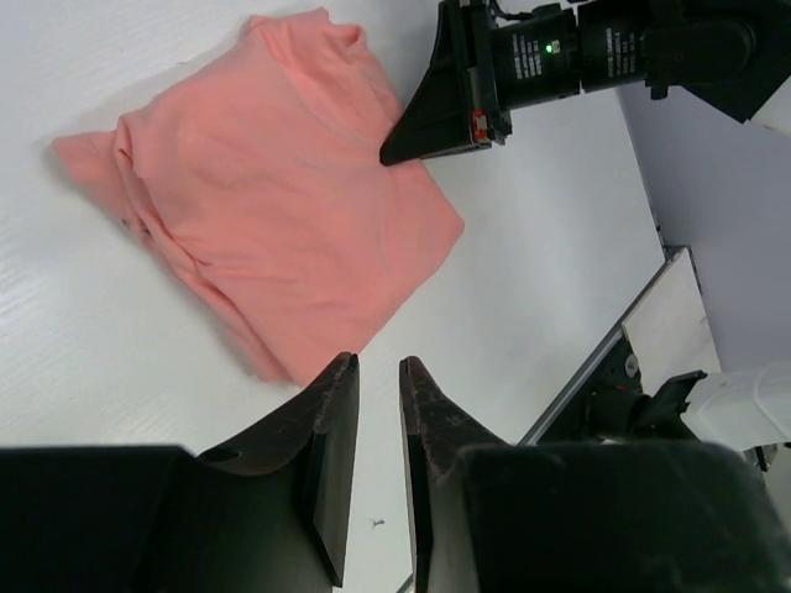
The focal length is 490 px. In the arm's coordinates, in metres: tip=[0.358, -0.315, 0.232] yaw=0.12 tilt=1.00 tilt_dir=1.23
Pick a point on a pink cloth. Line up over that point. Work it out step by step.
Pink cloth: at (249, 178)
Where the gripper would land: (210, 318)
Gap right in the image: about 0.019 m
Gap up in the image: about 0.091 m
Image right, in the arm's axes = (cos(yaw), sin(yaw)) = (cos(0.12), sin(0.12)) = (0.993, 0.120)
Image up, in the arm's axes = (-sin(yaw), cos(yaw)) = (-0.120, 0.993)
Move = gap right * image right + gap up * image up = 0.019 * (0.993, 0.120) + 0.091 * (-0.120, 0.993) = (0.008, 0.093) m
Target = tip + move = (0.358, -0.315) + (0.008, 0.093) = (0.366, -0.222) m
Distance to move = sqrt(0.008^2 + 0.093^2) = 0.093 m
Lined up to begin with (within 0.02 m)? 0.093 >= 0.02, so no
